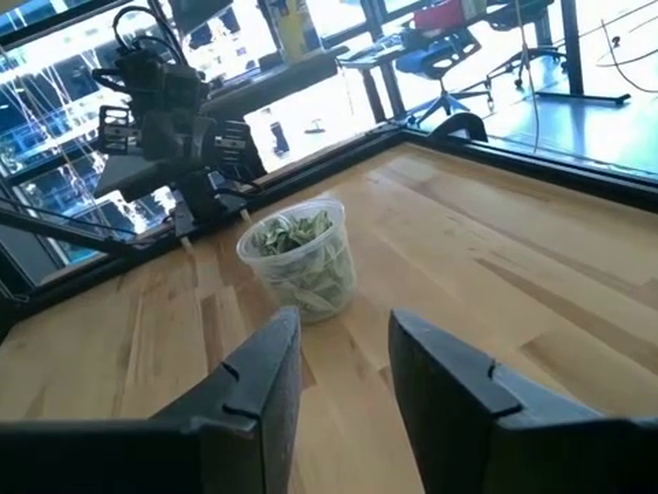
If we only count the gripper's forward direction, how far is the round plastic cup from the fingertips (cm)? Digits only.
25.9

